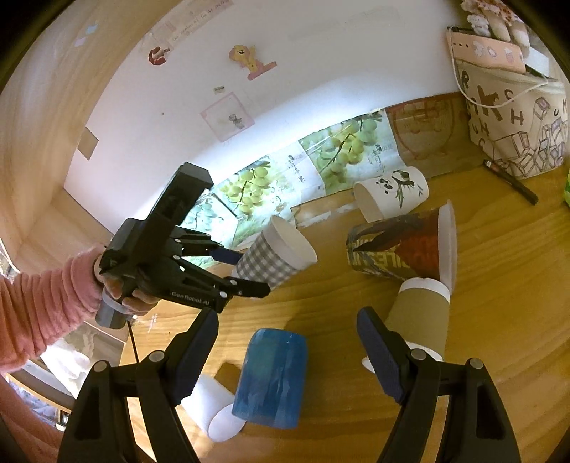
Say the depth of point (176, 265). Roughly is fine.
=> approximately 176 millimeters
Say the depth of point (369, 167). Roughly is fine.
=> approximately 356 millimeters
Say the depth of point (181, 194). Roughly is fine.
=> approximately 144 millimeters
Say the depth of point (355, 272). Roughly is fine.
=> approximately 262 millimeters
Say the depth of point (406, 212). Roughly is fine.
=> approximately 241 millimeters
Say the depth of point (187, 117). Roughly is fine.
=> approximately 297 millimeters
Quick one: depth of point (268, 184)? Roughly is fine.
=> approximately 410 millimeters
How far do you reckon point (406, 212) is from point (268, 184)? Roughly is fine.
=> approximately 263 millimeters
